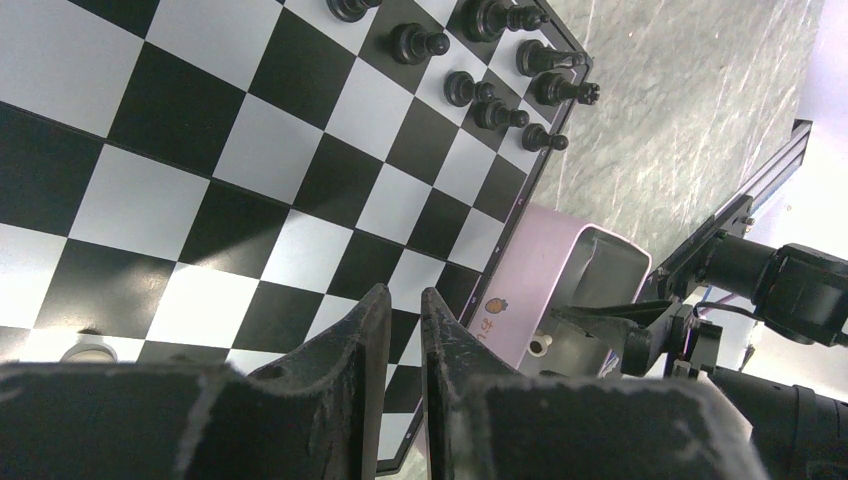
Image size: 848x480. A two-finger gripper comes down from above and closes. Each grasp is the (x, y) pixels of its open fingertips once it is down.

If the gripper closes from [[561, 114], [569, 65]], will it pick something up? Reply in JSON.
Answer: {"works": true}

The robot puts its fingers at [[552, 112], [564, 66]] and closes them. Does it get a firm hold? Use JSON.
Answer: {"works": true}

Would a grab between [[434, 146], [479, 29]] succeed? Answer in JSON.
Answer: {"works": false, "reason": "blocked"}

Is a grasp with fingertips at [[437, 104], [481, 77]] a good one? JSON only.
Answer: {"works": false, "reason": "slips"}

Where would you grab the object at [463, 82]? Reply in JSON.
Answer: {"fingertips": [[455, 21], [457, 148]]}

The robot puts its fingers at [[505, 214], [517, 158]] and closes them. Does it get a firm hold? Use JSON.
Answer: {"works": false, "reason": "misses"}

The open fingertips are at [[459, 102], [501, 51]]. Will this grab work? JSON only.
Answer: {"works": false, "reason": "misses"}

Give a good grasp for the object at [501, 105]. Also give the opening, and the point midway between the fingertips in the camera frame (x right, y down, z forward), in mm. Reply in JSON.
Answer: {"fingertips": [[489, 146], [502, 81]], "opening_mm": 31, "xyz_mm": [36, -63, 212]}

